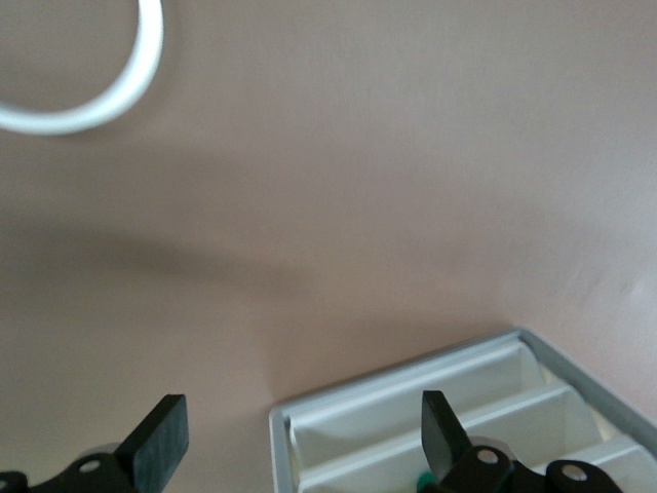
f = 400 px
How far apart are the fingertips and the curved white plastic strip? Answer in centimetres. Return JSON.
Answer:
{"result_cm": 23.9}
